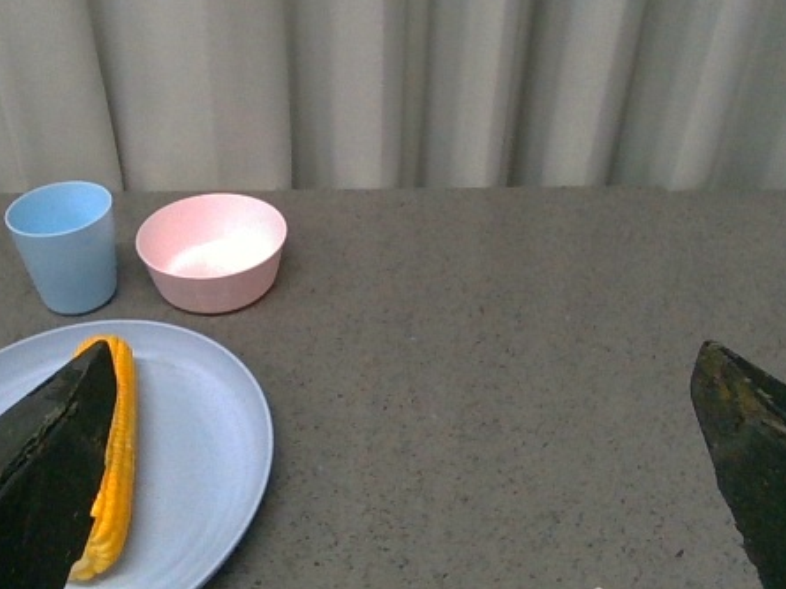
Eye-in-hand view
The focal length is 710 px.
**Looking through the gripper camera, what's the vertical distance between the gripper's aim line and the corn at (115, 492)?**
Down 244 millimeters.

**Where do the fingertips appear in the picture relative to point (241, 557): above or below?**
Above.

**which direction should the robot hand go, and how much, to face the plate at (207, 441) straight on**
Left 83 millimeters, down 267 millimeters.

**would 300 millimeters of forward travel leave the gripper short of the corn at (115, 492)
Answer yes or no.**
No.

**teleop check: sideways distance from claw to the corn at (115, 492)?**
Left 121 millimeters.

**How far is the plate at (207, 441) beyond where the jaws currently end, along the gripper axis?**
Approx. 217 millimeters.

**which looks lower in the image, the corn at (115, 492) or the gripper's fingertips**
The corn at (115, 492).

